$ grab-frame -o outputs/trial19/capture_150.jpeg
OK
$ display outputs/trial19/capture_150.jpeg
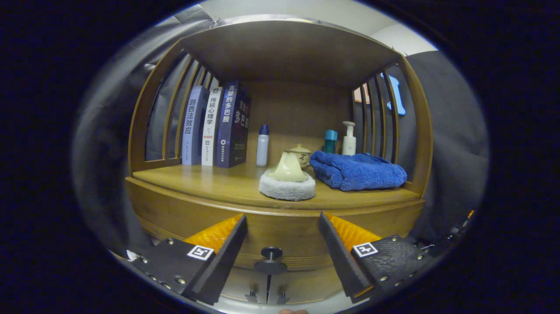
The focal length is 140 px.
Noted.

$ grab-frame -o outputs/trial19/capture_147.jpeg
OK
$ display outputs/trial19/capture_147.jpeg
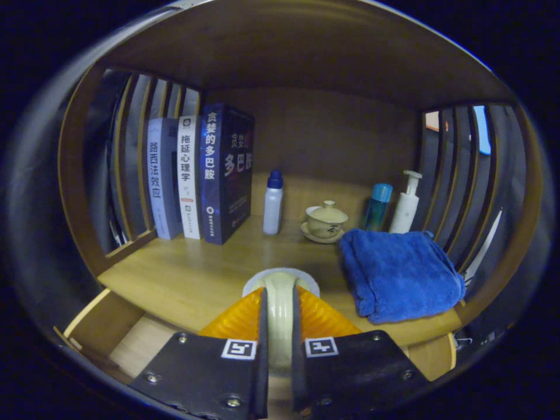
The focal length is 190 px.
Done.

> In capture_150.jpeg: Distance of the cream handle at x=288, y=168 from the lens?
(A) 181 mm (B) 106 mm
(A)
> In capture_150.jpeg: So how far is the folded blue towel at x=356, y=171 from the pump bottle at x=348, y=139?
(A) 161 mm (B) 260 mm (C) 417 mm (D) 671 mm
(B)
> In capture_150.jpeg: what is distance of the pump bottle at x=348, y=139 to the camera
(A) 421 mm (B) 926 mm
(A)
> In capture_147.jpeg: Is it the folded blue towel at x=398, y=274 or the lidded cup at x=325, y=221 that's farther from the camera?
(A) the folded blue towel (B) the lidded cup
(B)
